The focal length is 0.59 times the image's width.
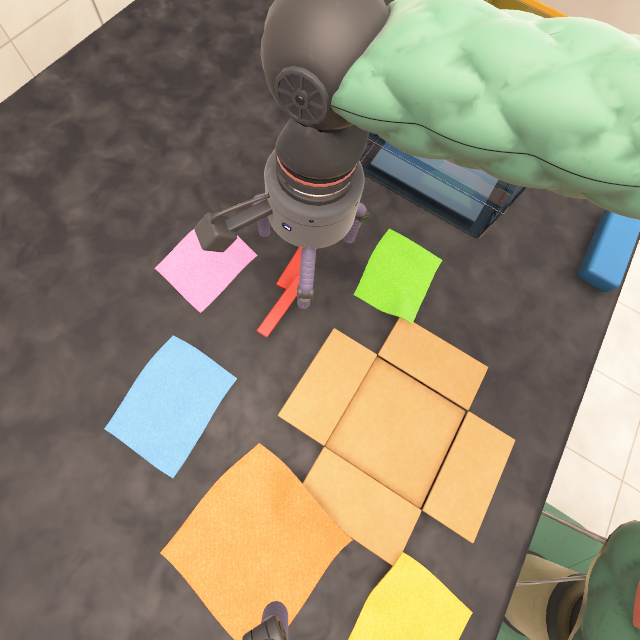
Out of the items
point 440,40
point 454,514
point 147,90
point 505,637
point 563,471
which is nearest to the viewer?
point 440,40

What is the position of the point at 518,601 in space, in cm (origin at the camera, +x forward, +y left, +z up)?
(80.8, -41.3, -58.6)

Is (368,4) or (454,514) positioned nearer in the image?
(368,4)

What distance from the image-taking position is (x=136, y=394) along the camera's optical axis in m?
0.458

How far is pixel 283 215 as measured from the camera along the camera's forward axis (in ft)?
1.041

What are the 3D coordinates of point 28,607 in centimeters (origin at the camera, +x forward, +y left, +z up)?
(38.4, 28.9, -28.5)

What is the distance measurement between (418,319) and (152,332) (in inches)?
13.58

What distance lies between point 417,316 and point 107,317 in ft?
1.313

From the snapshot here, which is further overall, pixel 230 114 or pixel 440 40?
pixel 230 114

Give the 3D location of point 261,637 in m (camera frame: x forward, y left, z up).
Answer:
(0.161, 0.024, -0.132)

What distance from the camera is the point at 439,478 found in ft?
1.471

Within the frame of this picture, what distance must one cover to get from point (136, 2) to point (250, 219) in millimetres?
634

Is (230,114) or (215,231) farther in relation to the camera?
(230,114)

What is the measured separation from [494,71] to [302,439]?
39.4cm

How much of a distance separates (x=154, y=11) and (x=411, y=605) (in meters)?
0.953

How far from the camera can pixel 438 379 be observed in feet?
1.599

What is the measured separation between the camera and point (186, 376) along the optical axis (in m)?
0.470

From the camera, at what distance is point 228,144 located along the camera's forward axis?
1.935 feet

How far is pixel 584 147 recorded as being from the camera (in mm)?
176

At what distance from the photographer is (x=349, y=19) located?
0.189 meters

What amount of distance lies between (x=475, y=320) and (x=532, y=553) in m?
0.739

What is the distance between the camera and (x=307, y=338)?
501mm

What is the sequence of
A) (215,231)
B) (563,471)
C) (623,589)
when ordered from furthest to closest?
(563,471) > (623,589) > (215,231)
